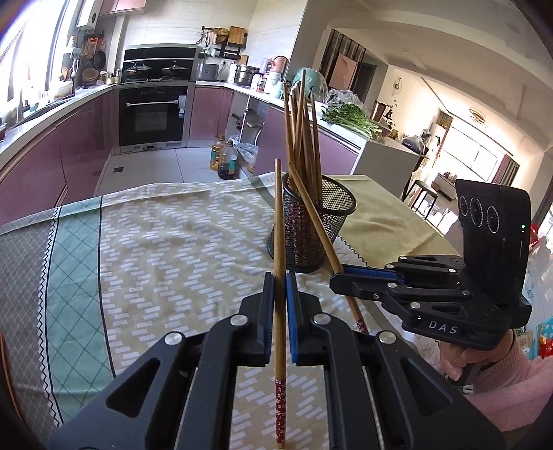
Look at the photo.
Prompt: Please tell me the depth of the patterned cloth at (166, 242) as seen from the camera. (Unit: metres)
Response: Looks like 0.24 metres.

Prompt: Estimate how far from the lens point (175, 122) is. (Unit: metres)
Response: About 1.91 metres.

Prompt: What distance separates point (260, 159) from point (167, 59) in metres?
Response: I get 1.74 metres.

